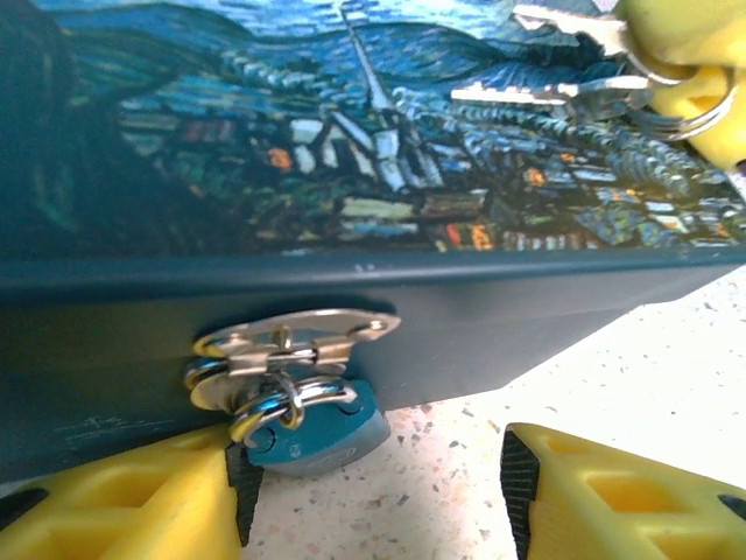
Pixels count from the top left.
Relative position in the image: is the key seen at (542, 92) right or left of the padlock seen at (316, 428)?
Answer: right
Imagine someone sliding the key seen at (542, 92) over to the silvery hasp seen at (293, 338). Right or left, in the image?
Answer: left
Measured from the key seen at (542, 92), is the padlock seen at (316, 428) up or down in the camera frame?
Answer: down
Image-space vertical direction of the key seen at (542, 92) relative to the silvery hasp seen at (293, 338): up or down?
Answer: up
